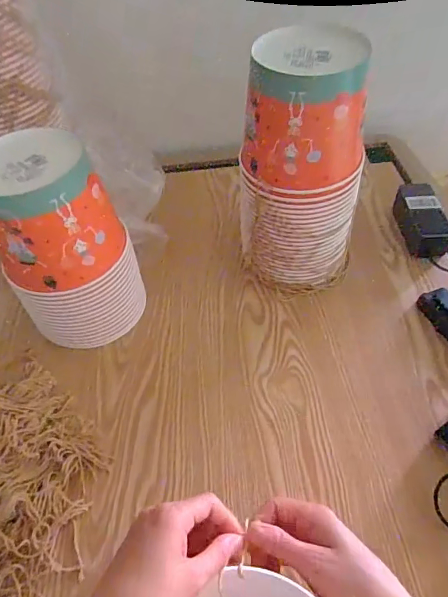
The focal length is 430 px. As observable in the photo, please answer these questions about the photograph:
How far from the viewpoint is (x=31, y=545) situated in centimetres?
44.0

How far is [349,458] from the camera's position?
0.495m

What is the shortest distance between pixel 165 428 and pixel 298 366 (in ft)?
0.623

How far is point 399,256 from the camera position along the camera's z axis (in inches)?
27.51

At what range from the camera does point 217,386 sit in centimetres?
55.8

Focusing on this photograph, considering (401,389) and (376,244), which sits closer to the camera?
(401,389)

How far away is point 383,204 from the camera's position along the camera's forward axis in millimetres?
785

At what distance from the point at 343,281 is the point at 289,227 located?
0.156m

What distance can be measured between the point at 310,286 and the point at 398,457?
0.880ft

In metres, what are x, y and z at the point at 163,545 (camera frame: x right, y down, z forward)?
(-0.041, 0.168, 0.293)

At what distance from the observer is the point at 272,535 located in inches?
12.99

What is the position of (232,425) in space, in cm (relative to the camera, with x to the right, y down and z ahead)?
(1.0, 15.4, 52.5)

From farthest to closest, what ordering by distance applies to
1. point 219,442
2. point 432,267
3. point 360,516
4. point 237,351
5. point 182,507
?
1. point 432,267
2. point 237,351
3. point 219,442
4. point 360,516
5. point 182,507

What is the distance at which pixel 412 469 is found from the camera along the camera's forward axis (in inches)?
18.89

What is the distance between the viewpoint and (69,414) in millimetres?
531

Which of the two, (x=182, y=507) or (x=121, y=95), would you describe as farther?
(x=121, y=95)

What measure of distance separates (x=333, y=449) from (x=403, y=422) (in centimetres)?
9.2

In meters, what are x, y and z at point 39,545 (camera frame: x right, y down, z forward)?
(-0.188, 0.252, 0.441)

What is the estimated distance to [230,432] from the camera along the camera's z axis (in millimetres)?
519

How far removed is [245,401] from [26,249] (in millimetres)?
312

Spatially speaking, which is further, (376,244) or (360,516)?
(376,244)

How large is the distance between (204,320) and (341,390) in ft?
0.693

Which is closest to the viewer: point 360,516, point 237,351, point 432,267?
point 360,516
